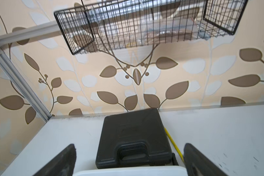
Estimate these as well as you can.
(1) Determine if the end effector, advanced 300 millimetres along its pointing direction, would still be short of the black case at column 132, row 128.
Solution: no
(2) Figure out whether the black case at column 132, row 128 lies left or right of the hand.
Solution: Confirmed: right.
